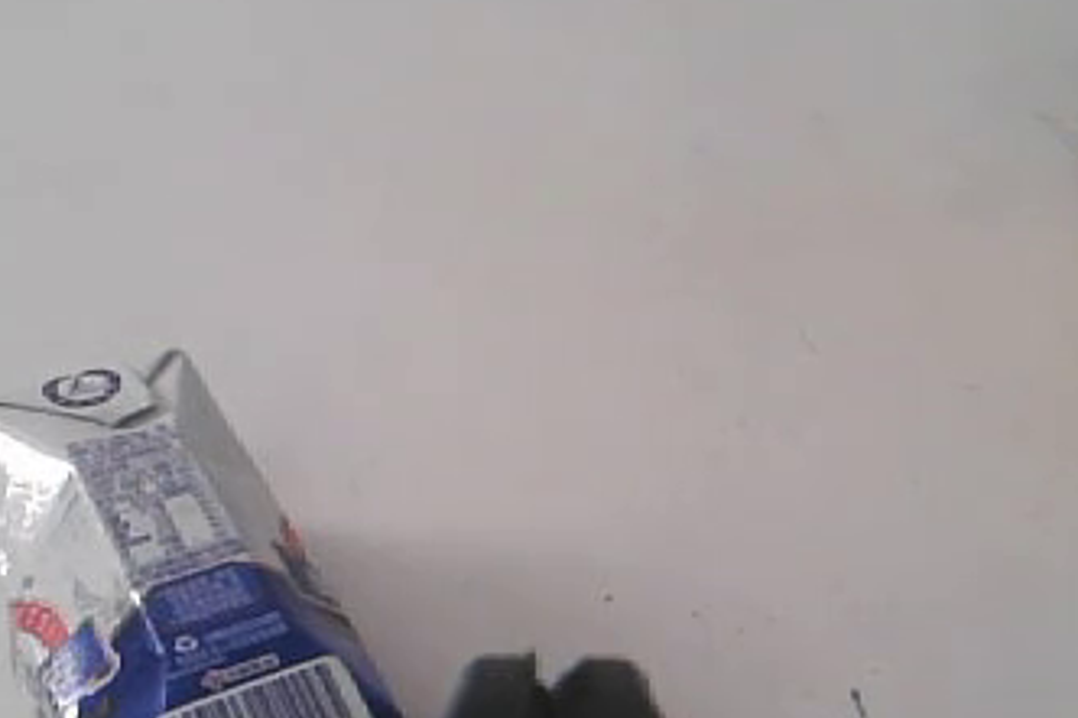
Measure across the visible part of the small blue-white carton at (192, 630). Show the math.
Real span: about 5.0 cm
Edges: (34, 710), (313, 570)
Span in pixels = sqrt((313 - 34)^2 + (710 - 570)^2) = 312 px
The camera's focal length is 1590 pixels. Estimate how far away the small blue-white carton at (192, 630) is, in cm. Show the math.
Depth = focal length * real span / span in pixels = 1590 * 5.0 / 312 = 25.5 cm
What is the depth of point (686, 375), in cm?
40.7
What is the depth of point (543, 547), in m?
0.35
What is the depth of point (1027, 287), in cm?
46.3
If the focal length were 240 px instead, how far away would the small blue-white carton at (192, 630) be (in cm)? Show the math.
Depth = focal length * real span / span in pixels = 240 * 5.0 / 312 = 3.8 cm
